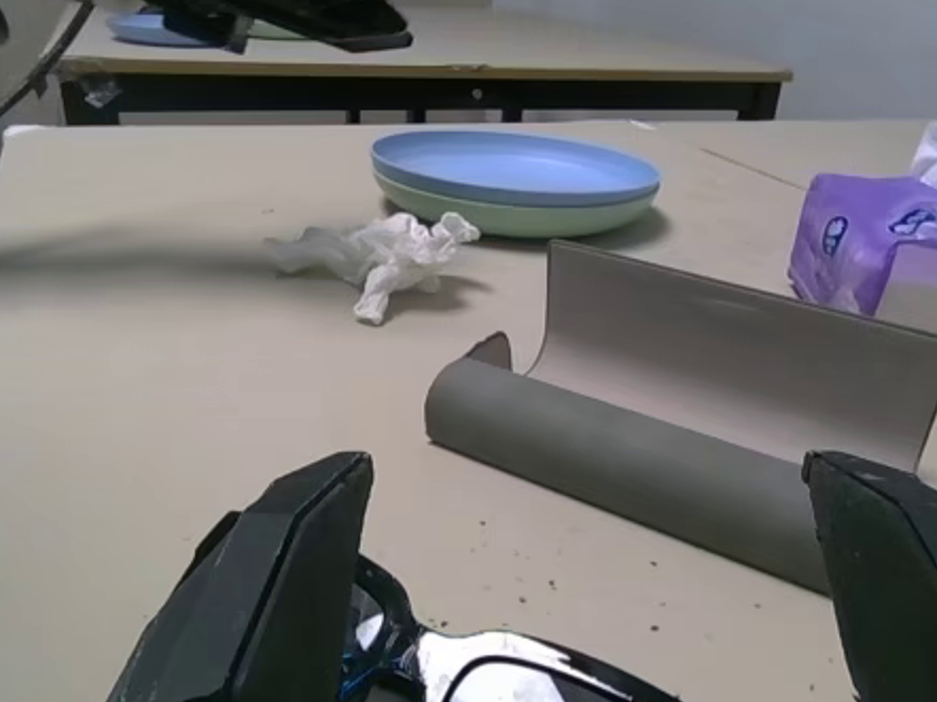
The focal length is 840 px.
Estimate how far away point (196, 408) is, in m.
0.293
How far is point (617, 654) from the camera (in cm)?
20.7
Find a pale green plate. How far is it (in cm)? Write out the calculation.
Location: (545, 221)
Edges: (393, 202), (632, 219)
Size in the image = sqrt((632 - 393)^2 + (219 - 202)^2) = 240 px
Actual size: about 14.5 cm
Depth = focal length * actual size / size in the image = 840 * 14.5 / 240 = 50.8 cm
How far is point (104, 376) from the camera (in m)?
0.308
